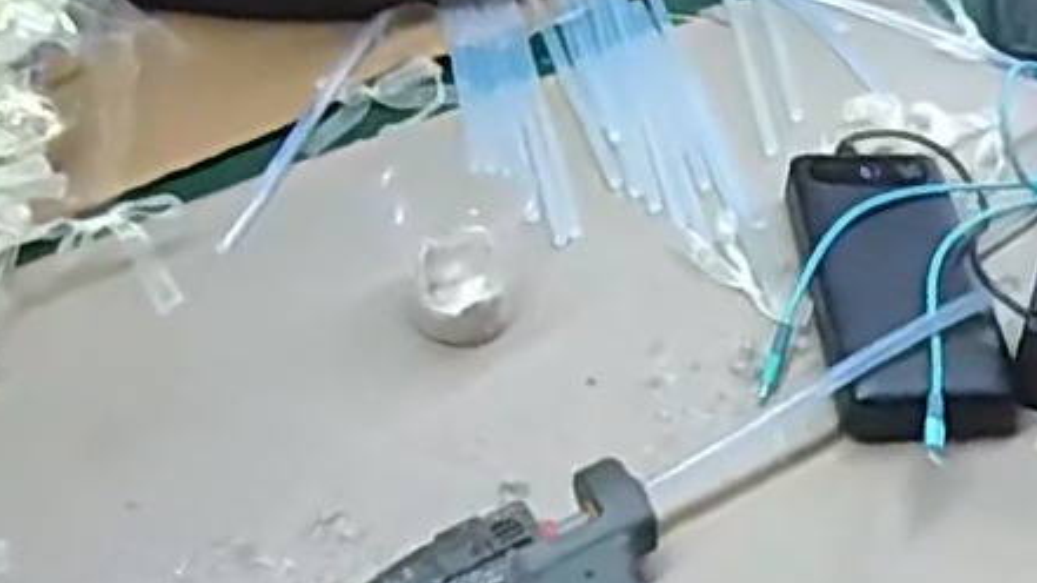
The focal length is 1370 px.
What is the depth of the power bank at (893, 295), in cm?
60.1
